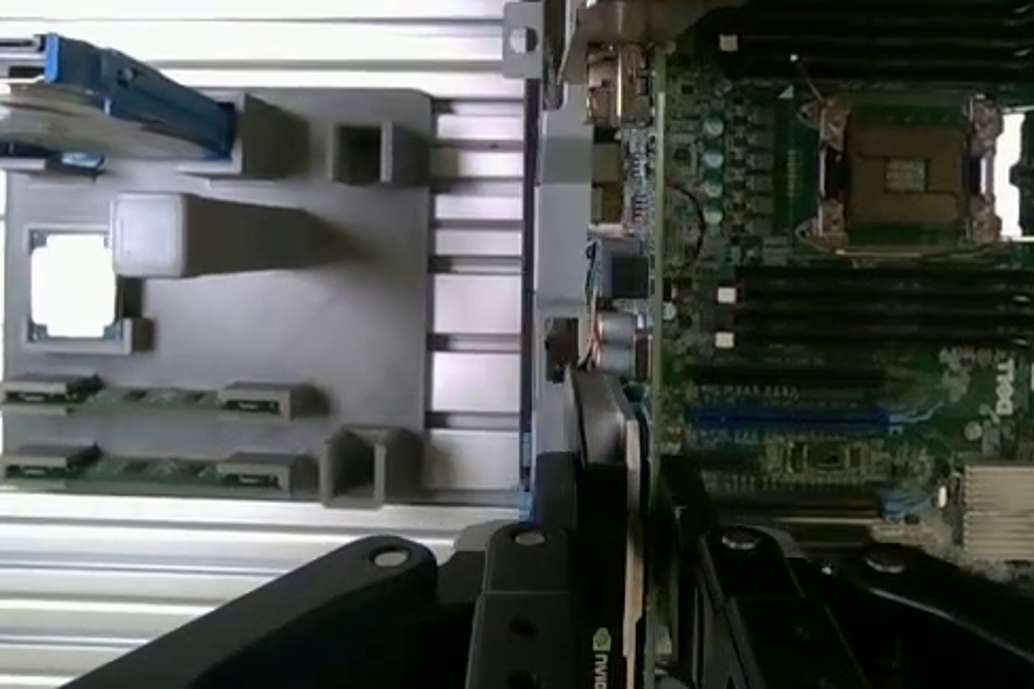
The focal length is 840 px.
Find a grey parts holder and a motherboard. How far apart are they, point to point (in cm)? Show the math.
Grey parts holder: at (217, 319), depth: about 42.3 cm
Motherboard: at (918, 202), depth: about 39.0 cm
Offset in the image plane: about 34.7 cm
Depth offset = 42.3 - 39.0 = 3.3 cm
Total distance = sqrt(offset in the image plane^2 + depth offset^2) = sqrt(34.7^2 + 3.3^2) = 34.9 cm
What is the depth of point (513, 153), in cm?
42.2
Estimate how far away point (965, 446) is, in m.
0.393
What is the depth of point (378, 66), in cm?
42.5
